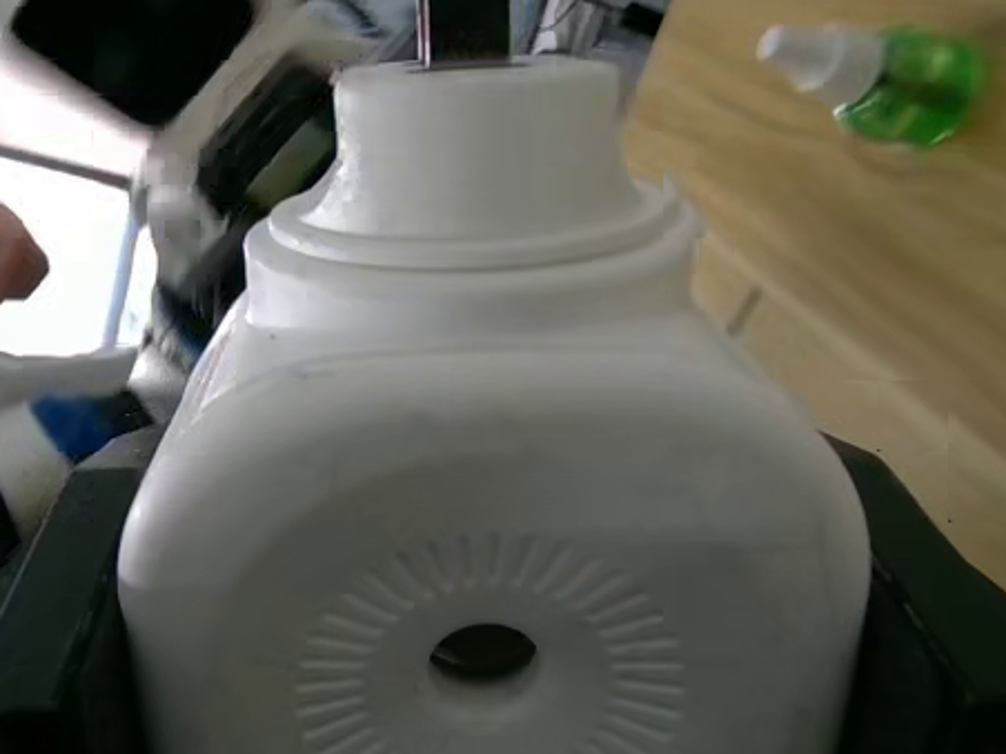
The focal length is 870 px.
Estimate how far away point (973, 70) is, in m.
0.33
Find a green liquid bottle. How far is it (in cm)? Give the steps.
Location: (904, 83)
Opposite edges: (792, 83), (981, 88)
Apparent span = sqrt((981 - 792)**2 + (88 - 83)**2) = 189 px
Actual span ~ 7.0 cm
Depth = focal length * actual span / apparent span = 870 * 7.0 / 189 = 32.2 cm
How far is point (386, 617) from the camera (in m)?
0.07
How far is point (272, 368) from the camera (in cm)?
6.4
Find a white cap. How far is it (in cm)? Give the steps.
Location: (831, 61)
Opposite edges: (820, 27), (820, 98)
Apparent span = 98 - 27 = 71 px
Actual span ~ 2.7 cm
Depth = focal length * actual span / apparent span = 870 * 2.7 / 71 = 33.1 cm
